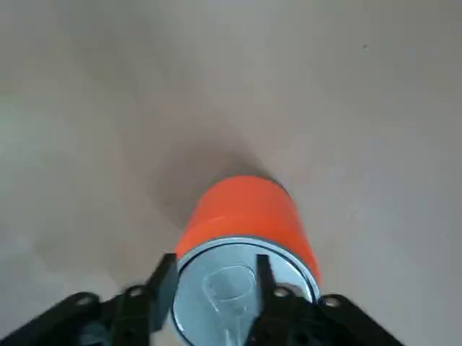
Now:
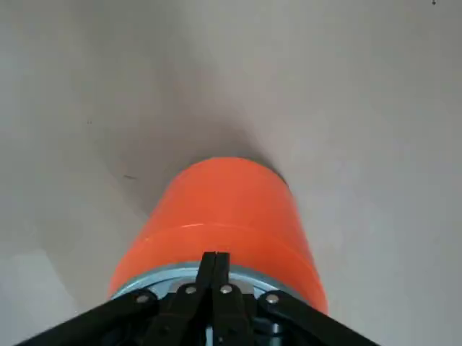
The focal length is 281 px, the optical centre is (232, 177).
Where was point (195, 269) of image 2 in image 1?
[224, 239]
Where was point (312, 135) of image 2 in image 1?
[299, 150]
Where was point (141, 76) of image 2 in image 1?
[166, 125]
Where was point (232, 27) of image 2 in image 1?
[228, 82]
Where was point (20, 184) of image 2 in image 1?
[83, 216]
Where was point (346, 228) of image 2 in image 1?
[339, 221]
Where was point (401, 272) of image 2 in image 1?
[393, 253]
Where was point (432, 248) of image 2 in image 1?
[414, 228]
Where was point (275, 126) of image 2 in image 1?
[269, 148]
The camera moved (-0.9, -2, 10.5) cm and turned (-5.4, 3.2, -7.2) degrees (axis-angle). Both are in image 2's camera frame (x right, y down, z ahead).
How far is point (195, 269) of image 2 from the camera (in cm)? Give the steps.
Same point in image 1: (224, 239)
Lens distortion: small
Corrected for the turn = (224, 239) rotated by (5.4, -3.2, 7.2) degrees = (203, 210)
Shift in y = 210 - 269 = -59 px
Pixels from centre = 210 - 177 = 33 px
Depth = (focal length · move down - pixels from centre · move ahead) / shift = (281 · (-2) - 33 · 10.5) / (-59) = (-562 - 346.5) / (-59) = -908.5 / (-59) = 15.4 cm
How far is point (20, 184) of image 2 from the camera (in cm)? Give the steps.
Same point in image 1: (83, 216)
Lens distortion: small
Corrected for the turn = (83, 216) rotated by (5.4, -3.2, 7.2) degrees = (61, 170)
Shift in x = 61 - 20 = 41 px
Pixels from centre = 61 - 232 = -171 px
Depth = (focal length · move right - pixels from centre · move ahead) / shift = (281 · (-0.9) - (-171) · 10.5) / 41 = (-252.9 - (-1795.5)) / 41 = 1542.6 / 41 = 37.6 cm
